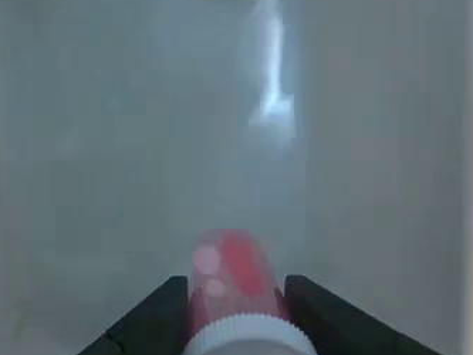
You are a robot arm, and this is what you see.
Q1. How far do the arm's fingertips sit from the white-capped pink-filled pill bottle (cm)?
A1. around 3.9 cm

